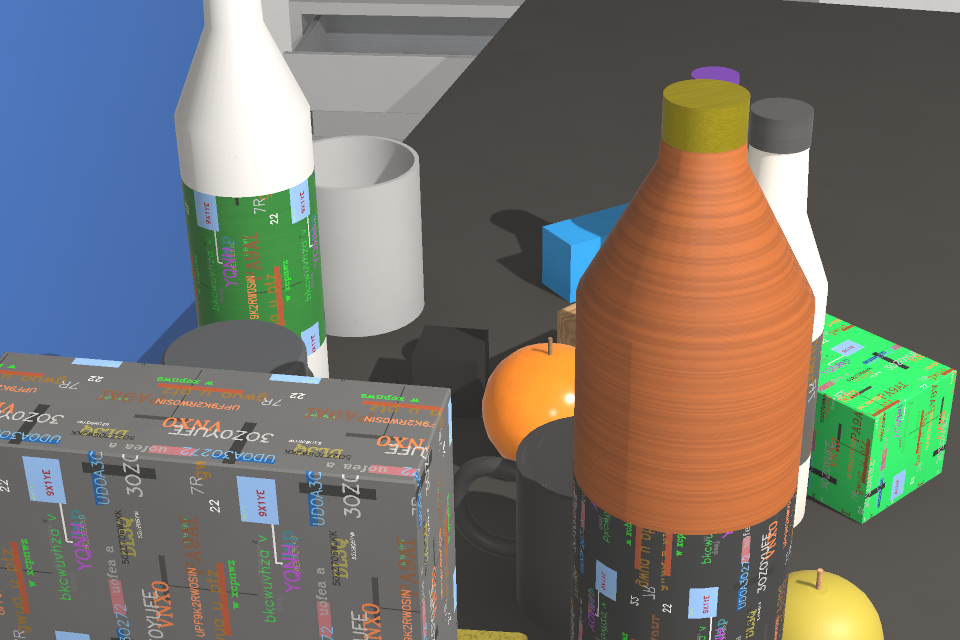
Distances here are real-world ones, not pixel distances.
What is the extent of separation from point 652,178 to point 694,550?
0.140 m

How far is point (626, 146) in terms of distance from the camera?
1.307 metres

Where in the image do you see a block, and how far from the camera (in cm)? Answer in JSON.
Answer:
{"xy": [454, 365], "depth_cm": 92.2}

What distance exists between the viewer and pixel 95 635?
56.6 centimetres

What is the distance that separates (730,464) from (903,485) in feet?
1.072

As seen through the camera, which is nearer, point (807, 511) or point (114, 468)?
point (114, 468)

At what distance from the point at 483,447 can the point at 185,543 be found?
387 millimetres

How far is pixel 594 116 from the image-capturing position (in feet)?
4.490

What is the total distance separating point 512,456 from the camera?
0.862 metres

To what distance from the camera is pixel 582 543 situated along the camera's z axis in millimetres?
613

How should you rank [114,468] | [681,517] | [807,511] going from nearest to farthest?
[114,468] < [681,517] < [807,511]

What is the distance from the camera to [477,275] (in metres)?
1.104

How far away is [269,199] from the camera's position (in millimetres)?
866

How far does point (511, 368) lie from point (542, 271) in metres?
0.235

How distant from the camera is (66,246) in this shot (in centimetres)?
149.2

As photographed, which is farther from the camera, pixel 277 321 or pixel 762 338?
pixel 277 321

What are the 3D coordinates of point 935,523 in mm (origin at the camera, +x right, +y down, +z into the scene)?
(245, 110, 839)

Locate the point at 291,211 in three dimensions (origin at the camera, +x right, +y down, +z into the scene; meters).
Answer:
(-0.106, -0.061, 0.878)
